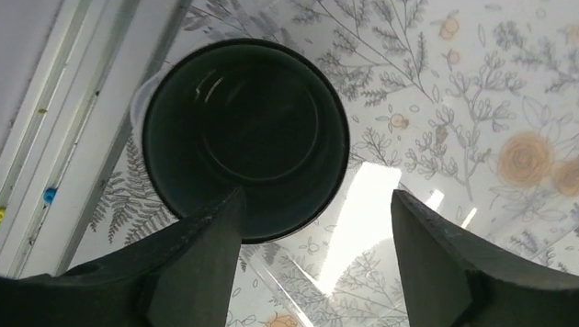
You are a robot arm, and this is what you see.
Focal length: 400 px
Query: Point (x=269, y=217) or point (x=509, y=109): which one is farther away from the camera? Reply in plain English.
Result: It's point (x=509, y=109).
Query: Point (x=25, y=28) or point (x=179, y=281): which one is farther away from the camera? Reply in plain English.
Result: It's point (x=25, y=28).
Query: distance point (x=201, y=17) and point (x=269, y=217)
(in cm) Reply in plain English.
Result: They're about 13.4cm apart.
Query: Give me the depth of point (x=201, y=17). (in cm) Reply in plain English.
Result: Looks like 24.5cm.
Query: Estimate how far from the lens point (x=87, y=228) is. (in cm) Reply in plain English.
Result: It's 27.9cm away.
